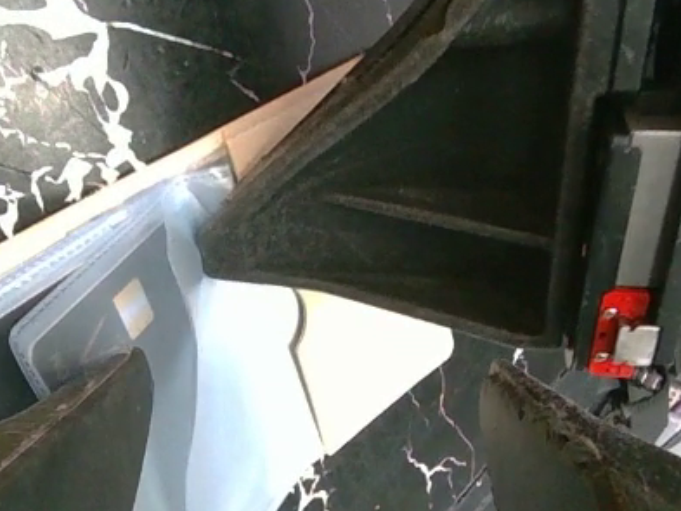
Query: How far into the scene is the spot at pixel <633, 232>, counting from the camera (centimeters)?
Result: 12.2 cm
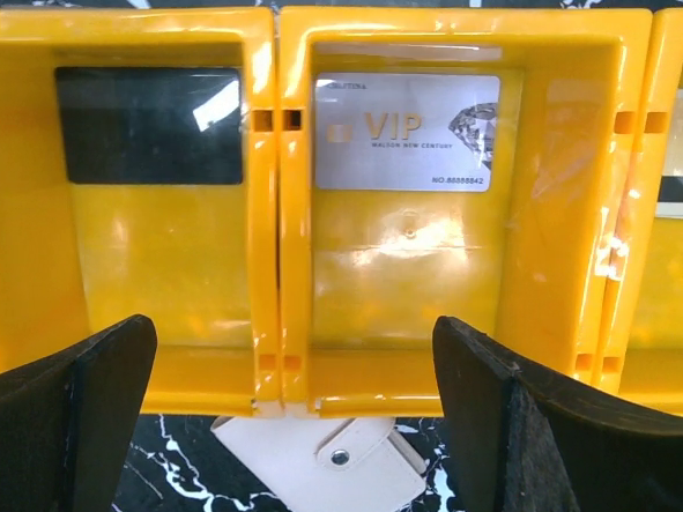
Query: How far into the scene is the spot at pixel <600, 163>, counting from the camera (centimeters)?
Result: 17.8 cm
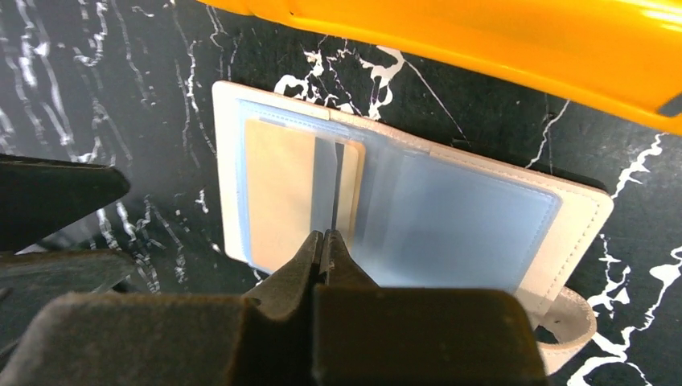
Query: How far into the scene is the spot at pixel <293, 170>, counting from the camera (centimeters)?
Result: 15.8 cm
